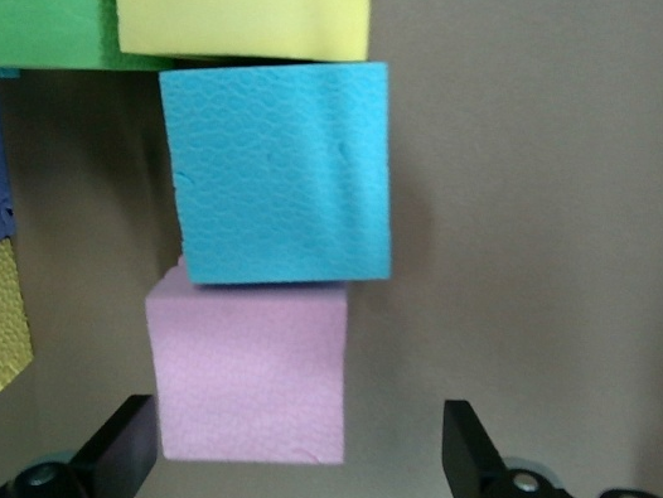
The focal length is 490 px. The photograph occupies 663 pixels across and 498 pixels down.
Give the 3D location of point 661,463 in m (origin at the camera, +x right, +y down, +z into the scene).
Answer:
(0.156, 0.101, 0.231)

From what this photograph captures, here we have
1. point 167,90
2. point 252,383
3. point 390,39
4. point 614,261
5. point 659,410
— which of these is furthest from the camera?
point 659,410

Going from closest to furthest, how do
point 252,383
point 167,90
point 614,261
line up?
point 167,90
point 252,383
point 614,261

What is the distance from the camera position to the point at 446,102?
0.591ft

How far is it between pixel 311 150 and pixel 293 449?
0.096 meters

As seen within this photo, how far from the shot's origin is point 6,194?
19.4 cm

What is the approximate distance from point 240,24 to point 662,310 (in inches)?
7.92

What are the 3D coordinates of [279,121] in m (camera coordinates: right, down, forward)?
(-0.014, -0.034, 0.129)

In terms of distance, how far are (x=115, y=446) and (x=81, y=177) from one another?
114 mm

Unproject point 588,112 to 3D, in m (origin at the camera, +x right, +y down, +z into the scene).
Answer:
(0.096, -0.051, 0.180)

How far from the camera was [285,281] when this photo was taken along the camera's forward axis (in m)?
0.151

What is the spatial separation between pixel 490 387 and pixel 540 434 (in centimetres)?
3.6

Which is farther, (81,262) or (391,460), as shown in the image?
(391,460)

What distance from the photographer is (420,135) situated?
0.184 meters

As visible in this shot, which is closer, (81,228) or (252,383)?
(252,383)

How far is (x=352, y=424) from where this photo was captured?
22.8 centimetres

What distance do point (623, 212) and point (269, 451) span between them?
0.529 ft

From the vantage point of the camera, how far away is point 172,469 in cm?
23.9

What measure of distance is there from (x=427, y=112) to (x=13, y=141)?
161mm

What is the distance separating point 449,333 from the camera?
21.1 centimetres

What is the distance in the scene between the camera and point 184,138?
0.131 m

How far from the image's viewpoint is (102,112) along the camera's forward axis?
185 millimetres

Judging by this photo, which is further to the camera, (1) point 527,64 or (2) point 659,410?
(2) point 659,410
